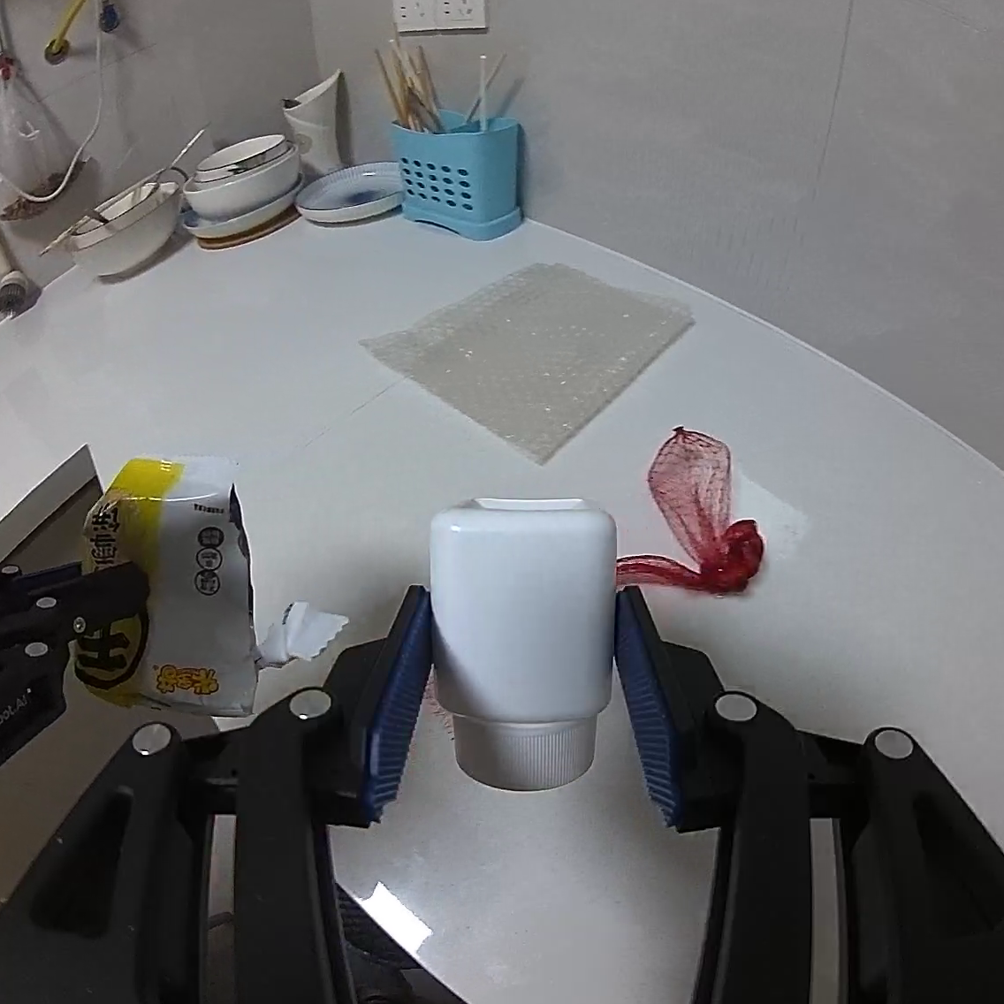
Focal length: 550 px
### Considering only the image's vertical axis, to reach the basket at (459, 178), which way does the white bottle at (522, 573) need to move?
up

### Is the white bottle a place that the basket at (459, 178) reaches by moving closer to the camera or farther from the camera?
closer

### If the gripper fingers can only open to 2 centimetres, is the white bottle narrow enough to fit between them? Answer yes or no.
no

